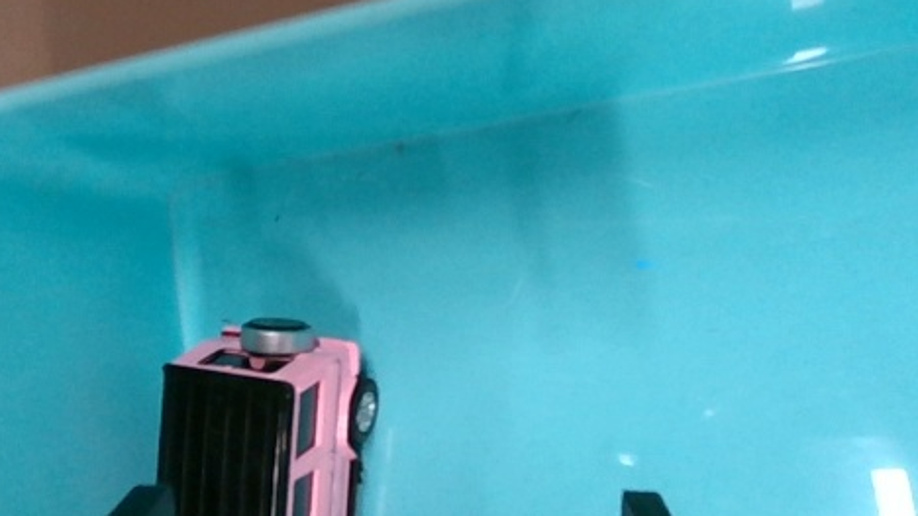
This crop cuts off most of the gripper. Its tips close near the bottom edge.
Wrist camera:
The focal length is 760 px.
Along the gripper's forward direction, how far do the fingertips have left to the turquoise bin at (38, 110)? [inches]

1.4 inches ahead.

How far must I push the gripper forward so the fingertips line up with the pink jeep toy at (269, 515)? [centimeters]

Still 3.3 centimeters.

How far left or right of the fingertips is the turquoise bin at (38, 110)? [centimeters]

Roughly 9.3 centimeters left.

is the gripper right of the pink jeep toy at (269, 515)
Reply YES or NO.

YES.

